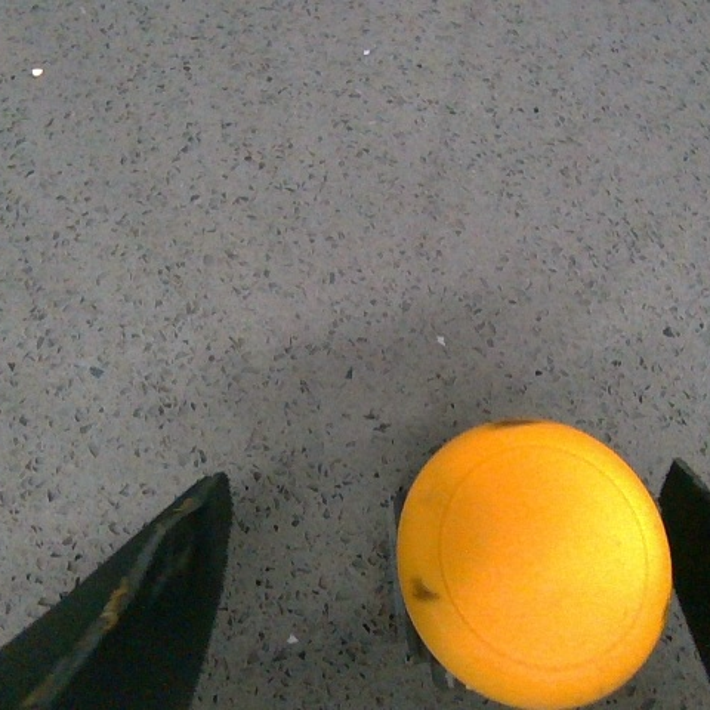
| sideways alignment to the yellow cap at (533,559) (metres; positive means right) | 0.011 |
